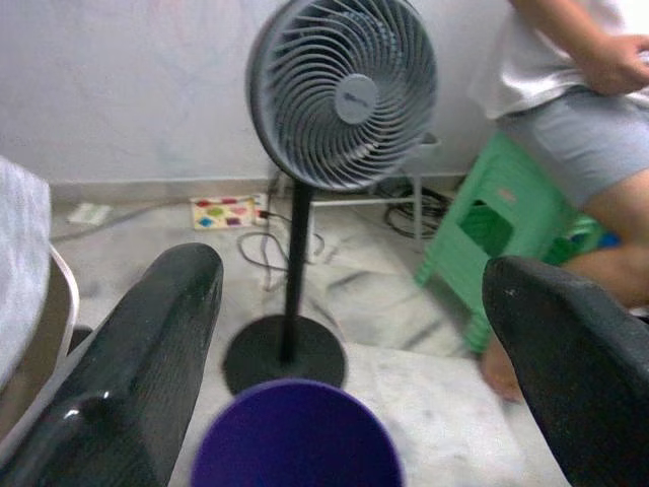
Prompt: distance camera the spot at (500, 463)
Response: about 34.0in

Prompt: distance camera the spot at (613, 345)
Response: about 2.5in

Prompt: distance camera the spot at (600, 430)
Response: about 2.5in

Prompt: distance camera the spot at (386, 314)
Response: about 45.0in

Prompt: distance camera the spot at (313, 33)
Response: about 18.9in

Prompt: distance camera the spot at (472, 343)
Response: about 42.4in

